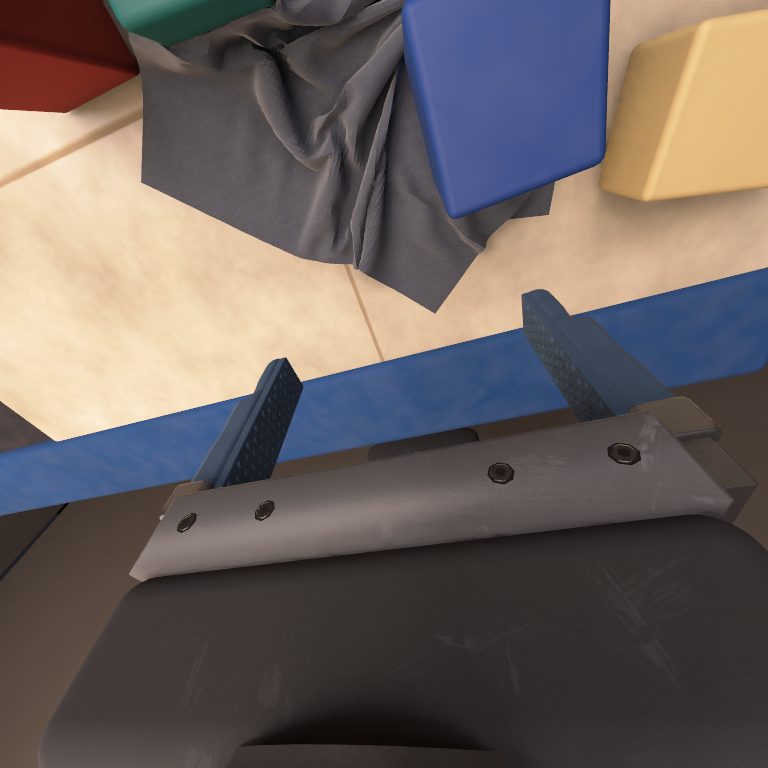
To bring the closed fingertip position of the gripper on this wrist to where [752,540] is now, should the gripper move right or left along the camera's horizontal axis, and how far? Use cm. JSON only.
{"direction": "right", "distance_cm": 4.1}

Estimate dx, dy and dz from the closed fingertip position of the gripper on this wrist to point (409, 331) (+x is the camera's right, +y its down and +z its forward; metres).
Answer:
(0.026, -0.050, 0.267)

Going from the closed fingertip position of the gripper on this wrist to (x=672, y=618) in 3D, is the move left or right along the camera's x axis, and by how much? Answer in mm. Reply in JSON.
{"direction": "right", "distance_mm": 26}

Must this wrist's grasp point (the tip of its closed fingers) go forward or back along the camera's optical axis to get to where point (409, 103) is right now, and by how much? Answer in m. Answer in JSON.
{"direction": "forward", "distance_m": 0.128}

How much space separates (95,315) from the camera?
42.0cm

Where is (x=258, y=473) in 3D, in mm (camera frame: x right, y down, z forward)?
(-46, 33, 119)

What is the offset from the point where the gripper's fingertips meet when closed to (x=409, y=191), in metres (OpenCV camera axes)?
(0.017, -0.171, 0.163)

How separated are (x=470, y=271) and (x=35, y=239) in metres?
0.494

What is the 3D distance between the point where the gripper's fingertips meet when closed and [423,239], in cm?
23.7

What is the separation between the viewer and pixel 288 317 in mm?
413

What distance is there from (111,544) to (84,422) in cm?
145.5

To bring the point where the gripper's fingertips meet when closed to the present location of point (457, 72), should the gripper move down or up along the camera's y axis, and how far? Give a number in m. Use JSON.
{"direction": "up", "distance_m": 0.137}

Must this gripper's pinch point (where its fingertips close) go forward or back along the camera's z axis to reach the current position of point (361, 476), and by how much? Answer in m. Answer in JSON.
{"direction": "back", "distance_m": 0.084}

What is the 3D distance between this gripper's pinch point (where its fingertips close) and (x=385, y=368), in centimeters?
29.7

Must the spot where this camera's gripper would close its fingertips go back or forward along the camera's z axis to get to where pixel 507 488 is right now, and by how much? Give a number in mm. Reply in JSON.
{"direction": "back", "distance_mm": 96}

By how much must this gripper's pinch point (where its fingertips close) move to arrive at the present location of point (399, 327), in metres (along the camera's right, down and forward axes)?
(0.012, -0.055, 0.264)

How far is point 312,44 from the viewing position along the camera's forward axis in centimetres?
24.8

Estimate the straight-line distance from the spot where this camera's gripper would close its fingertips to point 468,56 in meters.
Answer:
0.145

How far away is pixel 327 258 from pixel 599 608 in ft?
1.227

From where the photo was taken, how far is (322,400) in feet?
1.603
